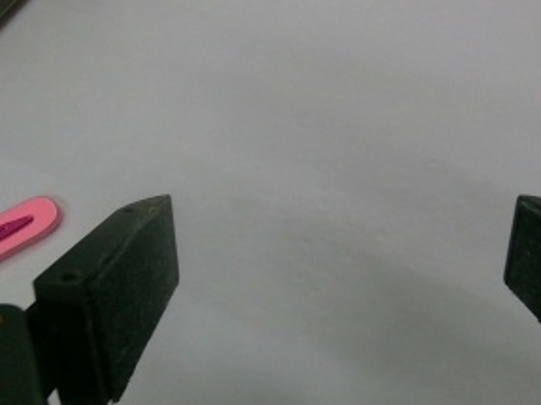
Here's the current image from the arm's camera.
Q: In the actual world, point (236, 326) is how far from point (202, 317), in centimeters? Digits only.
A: 1.1
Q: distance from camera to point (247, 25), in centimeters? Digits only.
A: 18.5
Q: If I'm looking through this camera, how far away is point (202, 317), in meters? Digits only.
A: 0.134
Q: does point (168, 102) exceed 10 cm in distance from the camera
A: Yep
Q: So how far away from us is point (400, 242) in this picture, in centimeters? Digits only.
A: 13.8
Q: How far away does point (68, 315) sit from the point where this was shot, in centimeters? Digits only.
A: 6.5
